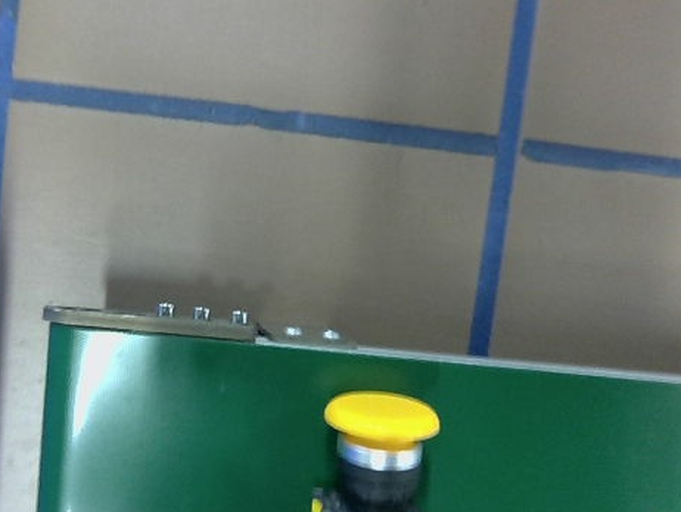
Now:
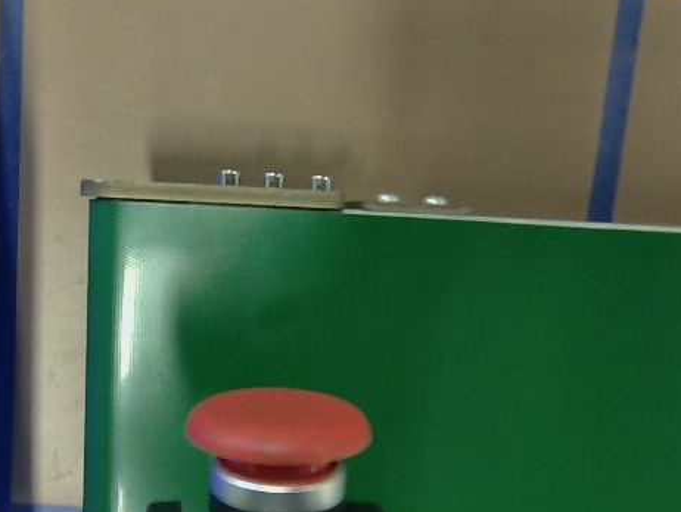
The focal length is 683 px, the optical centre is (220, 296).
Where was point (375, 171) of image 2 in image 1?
[294, 299]
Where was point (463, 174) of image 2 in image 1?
[367, 304]
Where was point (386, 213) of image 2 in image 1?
[290, 345]
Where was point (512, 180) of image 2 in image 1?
[407, 310]
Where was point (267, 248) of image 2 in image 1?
[193, 370]
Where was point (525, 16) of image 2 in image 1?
[417, 180]
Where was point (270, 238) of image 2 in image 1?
[196, 362]
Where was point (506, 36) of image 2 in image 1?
[402, 194]
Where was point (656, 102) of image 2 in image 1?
[524, 252]
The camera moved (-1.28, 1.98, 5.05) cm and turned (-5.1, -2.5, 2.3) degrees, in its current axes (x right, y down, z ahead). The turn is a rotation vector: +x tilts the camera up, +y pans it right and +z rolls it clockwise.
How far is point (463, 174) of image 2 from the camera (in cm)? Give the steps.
In image 1: (367, 304)
Lens distortion: small
Corrected for the turn = (367, 304) rotated by (5.1, 2.5, -2.3) degrees = (398, 236)
Disparity in x = 398 - 463 = -65 px
Pixels from centre = 398 - 220 = 178 px
Depth = (focal length × move right - pixels from centre × move ahead) / disparity = (683 × (-1.28) - 178 × 5.05) / (-65) = (-874.24 - 898.9) / (-65) = -1773.14 / (-65) = 27.3 cm
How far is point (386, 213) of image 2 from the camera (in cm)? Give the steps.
In image 1: (290, 345)
Lens distortion: small
Corrected for the turn = (290, 345) rotated by (5.1, 2.5, -2.3) degrees = (321, 281)
Disparity in y = 281 - 213 = 68 px
Pixels from centre = 281 - 296 = -15 px
Depth = (focal length × move down - pixels from centre × move ahead) / disparity = (683 × 1.98 - (-15) × 5.05) / 68 = (1352.34 - (-75.75)) / 68 = 1428.09 / 68 = 21.0 cm
